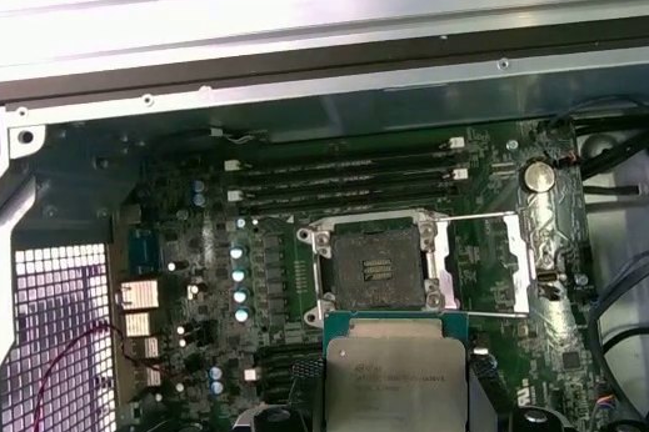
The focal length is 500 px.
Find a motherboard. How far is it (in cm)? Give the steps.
Position in the image: (256, 236)
Edge pixels: (118, 288), (589, 273)
Size in pixels = sqrt((589 - 118)^2 + (288 - 273)^2) = 471 px
True size: about 30.3 cm
Depth = focal length * true size / size in pixels = 500 * 30.3 / 471 = 32.2 cm
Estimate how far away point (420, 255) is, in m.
0.329
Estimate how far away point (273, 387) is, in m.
0.322
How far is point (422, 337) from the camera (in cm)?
15.6
